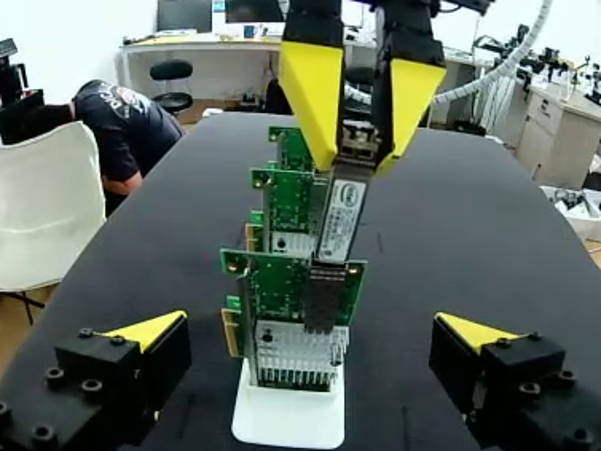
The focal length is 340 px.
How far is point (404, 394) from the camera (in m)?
0.227
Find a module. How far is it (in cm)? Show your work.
Pixel: (287, 316)
Edges: (242, 248), (362, 276)
Apparent size = √((362 − 242)² + (276 − 248)²) = 123 px
Physical size ≈ 5.6 cm
Distance from the camera = focal length × physical size / apparent size = 340 × 5.6 / 123 = 15.5 cm
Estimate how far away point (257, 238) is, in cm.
22.7
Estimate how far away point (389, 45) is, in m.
0.134
